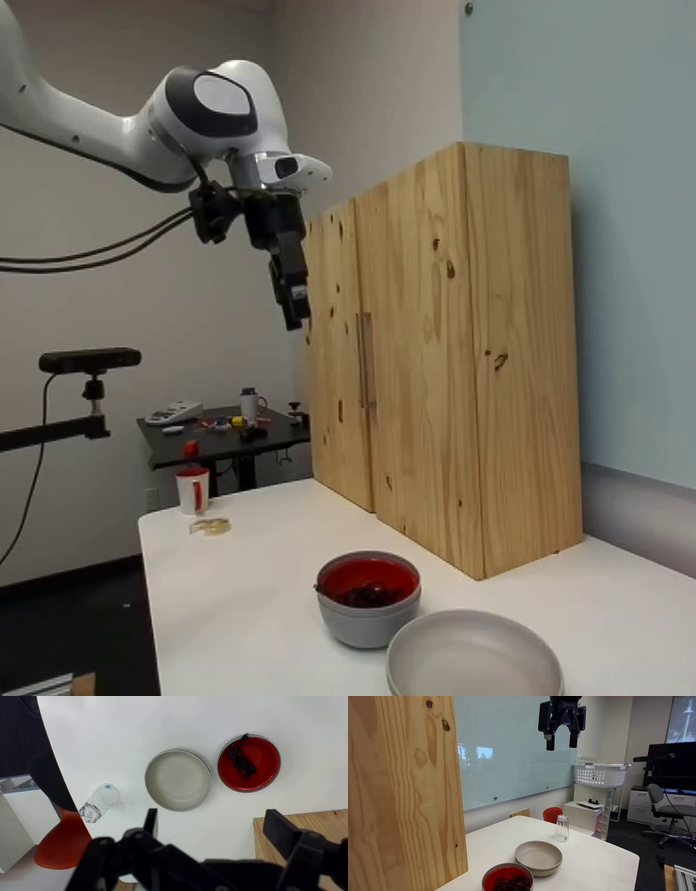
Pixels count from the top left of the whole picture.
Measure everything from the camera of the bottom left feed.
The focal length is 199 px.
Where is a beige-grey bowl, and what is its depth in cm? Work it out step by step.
Position in the image: (178, 780)
Endpoints: (145, 780), (211, 780)
Size in pixels = 211 - 145 = 66 px
True size ≈ 22.3 cm
Depth = focal length · true size / size in pixels = 199 · 22.3 / 66 = 67.2 cm
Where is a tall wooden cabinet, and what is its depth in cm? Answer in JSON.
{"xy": [318, 820], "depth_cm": 64.4}
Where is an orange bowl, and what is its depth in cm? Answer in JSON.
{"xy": [267, 775], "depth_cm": 58.4}
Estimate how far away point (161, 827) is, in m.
0.818
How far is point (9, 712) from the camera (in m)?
1.699
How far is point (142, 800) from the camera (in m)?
0.768
